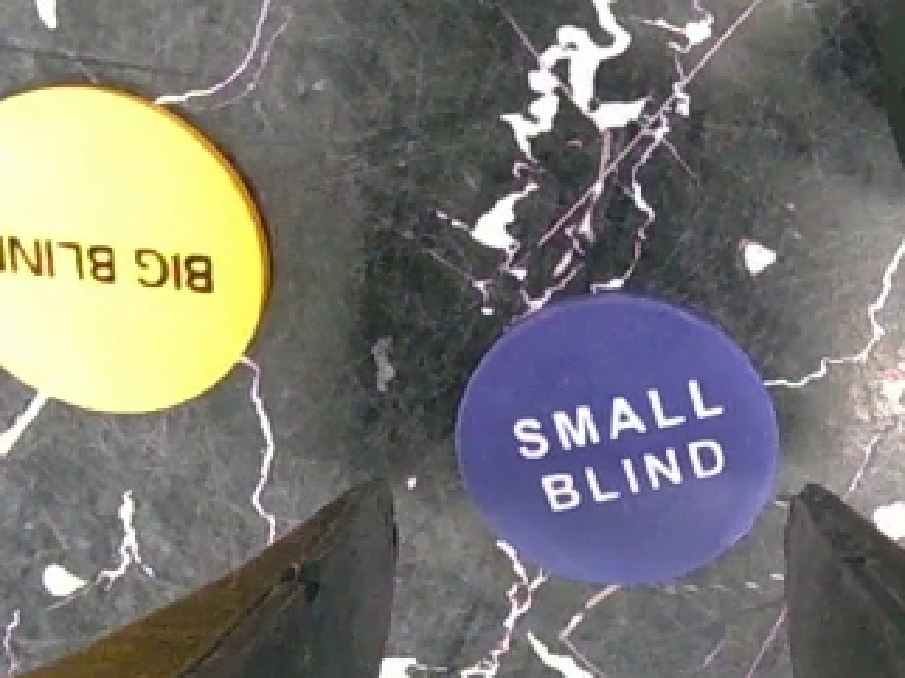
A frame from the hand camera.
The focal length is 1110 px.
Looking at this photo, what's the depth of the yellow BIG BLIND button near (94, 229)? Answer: Around 6.1 inches.
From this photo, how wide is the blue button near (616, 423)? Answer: 1.9 inches
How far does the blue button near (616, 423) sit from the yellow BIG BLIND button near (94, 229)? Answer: ~3.1 inches
